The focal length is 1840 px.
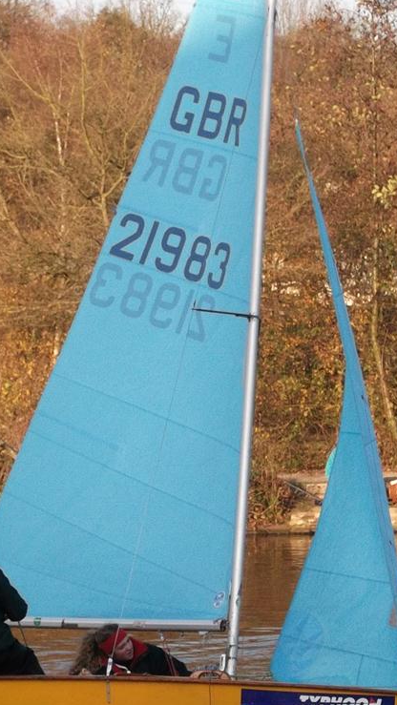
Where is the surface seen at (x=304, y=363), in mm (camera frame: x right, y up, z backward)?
(2038, -221, -35405)

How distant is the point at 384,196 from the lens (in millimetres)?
35270

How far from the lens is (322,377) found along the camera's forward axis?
116 feet

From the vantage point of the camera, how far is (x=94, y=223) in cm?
3362

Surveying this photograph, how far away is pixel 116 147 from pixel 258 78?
21.7 m

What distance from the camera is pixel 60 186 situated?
3414 centimetres

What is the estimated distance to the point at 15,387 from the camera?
33.5 metres

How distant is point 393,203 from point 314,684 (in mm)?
24646

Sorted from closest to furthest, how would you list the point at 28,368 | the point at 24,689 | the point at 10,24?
the point at 24,689
the point at 28,368
the point at 10,24

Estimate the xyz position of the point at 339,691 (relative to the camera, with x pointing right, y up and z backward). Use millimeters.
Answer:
(896, -2153, -11666)

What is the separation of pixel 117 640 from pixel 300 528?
64.8 feet

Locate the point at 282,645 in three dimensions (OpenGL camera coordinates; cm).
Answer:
(57, -196, -1228)

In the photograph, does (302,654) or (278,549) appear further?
(278,549)

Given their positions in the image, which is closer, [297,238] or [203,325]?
[203,325]

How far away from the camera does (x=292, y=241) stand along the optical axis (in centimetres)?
3365

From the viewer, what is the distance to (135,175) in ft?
42.2

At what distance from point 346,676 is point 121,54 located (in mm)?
25354

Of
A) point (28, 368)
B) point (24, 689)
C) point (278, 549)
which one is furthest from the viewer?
point (28, 368)

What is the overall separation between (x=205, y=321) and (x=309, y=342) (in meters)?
22.7

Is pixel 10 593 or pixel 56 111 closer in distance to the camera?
pixel 10 593

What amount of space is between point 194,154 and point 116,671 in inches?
141

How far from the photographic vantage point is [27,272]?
33.8m

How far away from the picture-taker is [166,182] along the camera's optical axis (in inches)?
504
